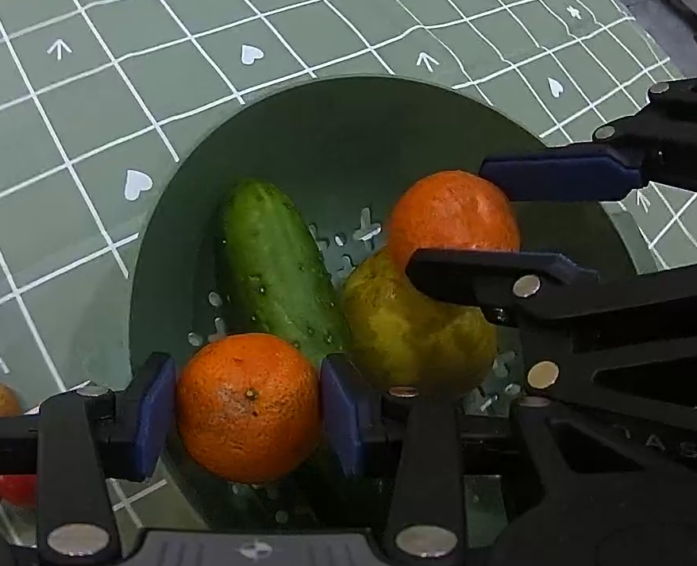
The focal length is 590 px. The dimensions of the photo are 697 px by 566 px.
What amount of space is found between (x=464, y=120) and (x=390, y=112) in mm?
33

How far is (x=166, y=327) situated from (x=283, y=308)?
41 millimetres

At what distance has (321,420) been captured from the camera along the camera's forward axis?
0.150 metres

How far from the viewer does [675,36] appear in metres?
1.298

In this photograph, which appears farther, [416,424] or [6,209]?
[6,209]

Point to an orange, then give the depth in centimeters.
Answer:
(248, 404), 14.0 centimeters

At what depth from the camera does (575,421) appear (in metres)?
0.095

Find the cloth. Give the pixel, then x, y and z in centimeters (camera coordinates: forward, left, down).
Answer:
(14, 94), at (25.8, 17.0, -9.6)

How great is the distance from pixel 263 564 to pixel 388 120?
0.209 m

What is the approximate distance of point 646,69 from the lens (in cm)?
43.4

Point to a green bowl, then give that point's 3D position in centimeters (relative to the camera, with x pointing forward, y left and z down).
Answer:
(332,126), at (23.2, 0.6, -6.2)

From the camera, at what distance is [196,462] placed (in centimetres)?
14.7

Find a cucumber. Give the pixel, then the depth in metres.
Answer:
(276, 269), 0.208 metres

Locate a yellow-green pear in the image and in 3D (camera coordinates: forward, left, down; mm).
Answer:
(411, 333), at (212, -23, 18)

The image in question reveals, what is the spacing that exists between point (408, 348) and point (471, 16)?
281 mm

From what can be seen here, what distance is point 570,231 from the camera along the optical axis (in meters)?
0.245

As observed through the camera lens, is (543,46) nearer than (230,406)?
No

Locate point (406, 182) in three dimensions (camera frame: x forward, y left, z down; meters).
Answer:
(0.266, -0.027, -0.045)

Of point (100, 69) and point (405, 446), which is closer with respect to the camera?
point (405, 446)

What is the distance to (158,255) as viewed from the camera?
17.9 centimetres

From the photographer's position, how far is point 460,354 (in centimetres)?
21.3

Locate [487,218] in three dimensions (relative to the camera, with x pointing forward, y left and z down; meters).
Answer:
(0.184, -0.044, -0.020)
